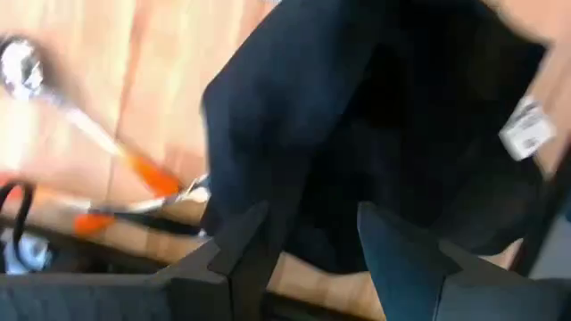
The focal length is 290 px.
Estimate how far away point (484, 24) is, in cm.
21.1
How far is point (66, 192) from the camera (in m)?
0.276
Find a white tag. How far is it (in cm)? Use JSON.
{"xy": [528, 130], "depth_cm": 22.5}
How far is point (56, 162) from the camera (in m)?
0.271
